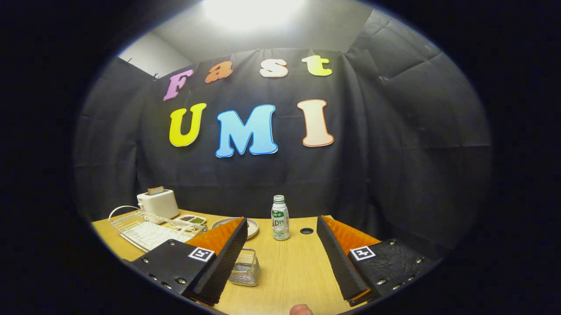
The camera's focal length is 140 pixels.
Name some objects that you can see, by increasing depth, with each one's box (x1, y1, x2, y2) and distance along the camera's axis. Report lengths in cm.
1. white green bottle: [271, 195, 290, 241]; 44.6 cm
2. white plate: [211, 217, 259, 239]; 53.6 cm
3. blue letter M: [216, 105, 278, 158]; 72.7 cm
4. yellow letter U: [169, 103, 206, 147]; 74.0 cm
5. orange letter A: [205, 61, 233, 83]; 75.9 cm

